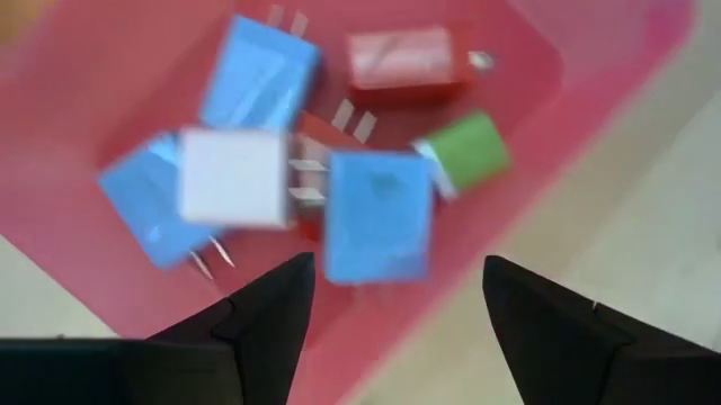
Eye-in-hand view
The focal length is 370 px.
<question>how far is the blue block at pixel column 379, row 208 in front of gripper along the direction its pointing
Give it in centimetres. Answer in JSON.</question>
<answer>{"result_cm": 5.0}</answer>
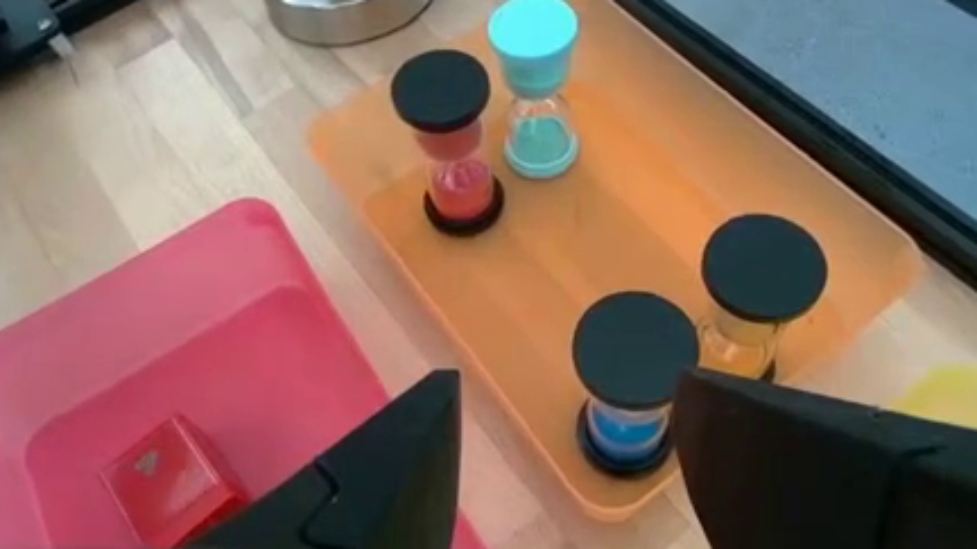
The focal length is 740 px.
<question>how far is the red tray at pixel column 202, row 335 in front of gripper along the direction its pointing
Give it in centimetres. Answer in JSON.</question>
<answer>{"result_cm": 27.1}</answer>
